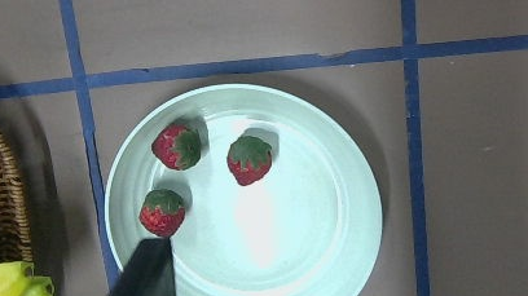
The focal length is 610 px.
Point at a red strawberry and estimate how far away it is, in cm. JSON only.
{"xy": [250, 154], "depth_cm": 41.1}
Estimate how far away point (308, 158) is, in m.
0.431
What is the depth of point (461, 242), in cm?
44.4
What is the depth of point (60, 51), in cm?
43.7
